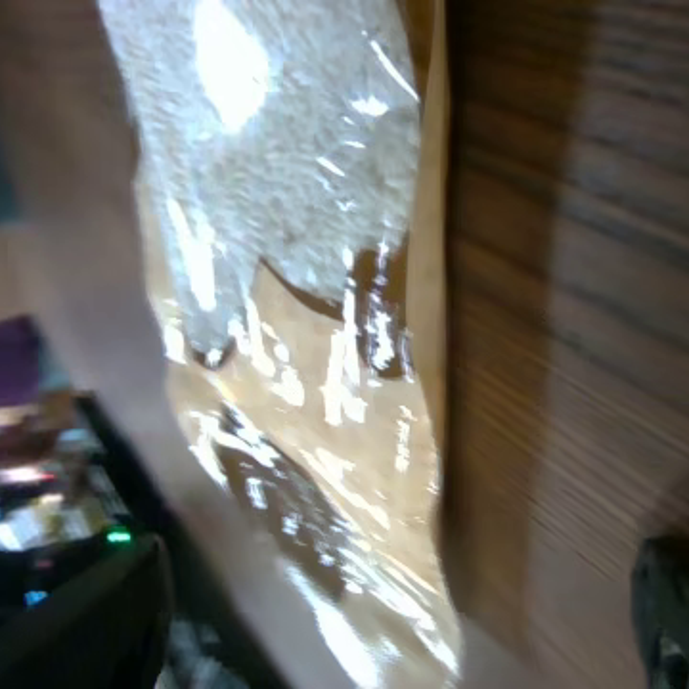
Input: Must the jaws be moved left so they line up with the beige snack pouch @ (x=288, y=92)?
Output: yes
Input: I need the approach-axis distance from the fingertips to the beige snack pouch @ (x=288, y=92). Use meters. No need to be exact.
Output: 0.07 meters
